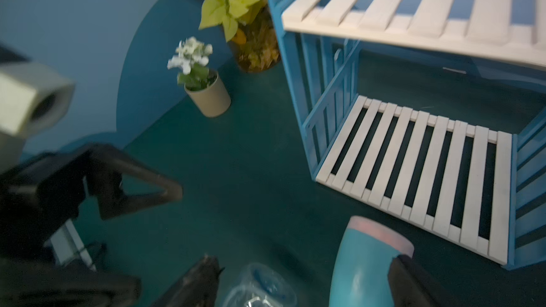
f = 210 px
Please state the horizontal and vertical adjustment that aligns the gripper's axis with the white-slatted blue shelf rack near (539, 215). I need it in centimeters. In the tool frame, pointing the fingers straight at the white-slatted blue shelf rack near (539, 215) calls for a shift of 28.6cm to the right and 9.0cm down.
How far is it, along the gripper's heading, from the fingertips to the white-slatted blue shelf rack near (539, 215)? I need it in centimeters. Around 13.4cm to go.
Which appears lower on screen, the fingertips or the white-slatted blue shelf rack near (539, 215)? In the camera image, the fingertips appear lower than the white-slatted blue shelf rack near (539, 215).
